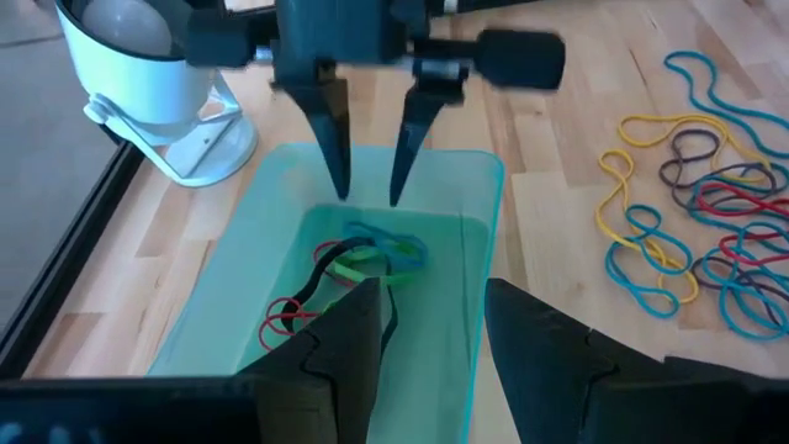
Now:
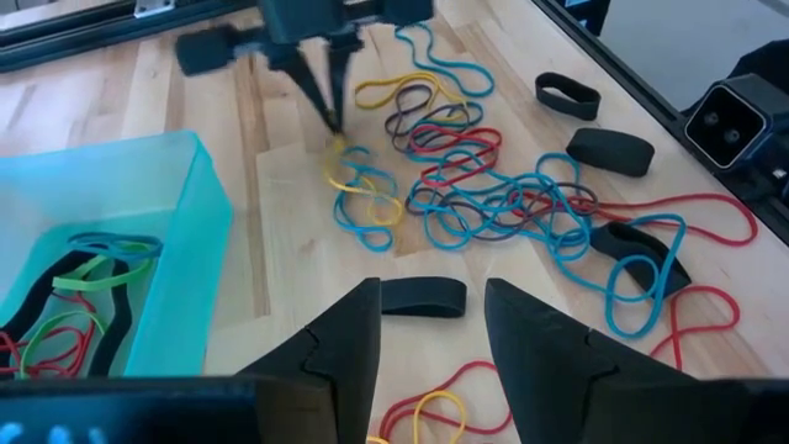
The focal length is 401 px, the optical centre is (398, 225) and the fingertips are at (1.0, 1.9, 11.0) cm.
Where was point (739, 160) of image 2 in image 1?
out of view
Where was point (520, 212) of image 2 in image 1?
out of view
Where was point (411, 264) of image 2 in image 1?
[700, 341]
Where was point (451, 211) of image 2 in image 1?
[756, 293]
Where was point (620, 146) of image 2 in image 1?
out of view
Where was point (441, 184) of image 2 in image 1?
[747, 261]
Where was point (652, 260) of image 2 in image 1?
out of view
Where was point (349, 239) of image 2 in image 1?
[622, 294]
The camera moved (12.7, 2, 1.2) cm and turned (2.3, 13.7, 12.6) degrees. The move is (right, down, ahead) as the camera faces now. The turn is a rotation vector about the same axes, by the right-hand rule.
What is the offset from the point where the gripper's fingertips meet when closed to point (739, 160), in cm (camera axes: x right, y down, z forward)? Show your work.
In image 1: out of view, so can't triangulate
Estimated depth: about 25.3 cm
Right of the camera: about 21.9 cm
Down from the camera: about -4.2 cm
Offset = (right, down, depth) - fingertips = (21.9, -4.2, 25.3) - (1.0, 1.9, 11.0) = (20.9, -6.1, 14.3) cm
If I closed now, would that point be between the fingertips? no
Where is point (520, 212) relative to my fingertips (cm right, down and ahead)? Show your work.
In image 1: out of view, so can't triangulate
Estimated depth: about 27.5 cm
Right of the camera = (x - centre x) * depth / focal length = (520 - 398) * 27.5 / 401 = 8.4 cm
Down from the camera = (y - centre y) * depth / focal length = (212 - 225) * 27.5 / 401 = -0.9 cm
Offset = (right, down, depth) - fingertips = (8.4, -0.9, 27.5) - (1.0, 1.9, 11.0) = (7.4, -2.8, 16.5) cm
If I closed now, would that point be between the fingertips? no
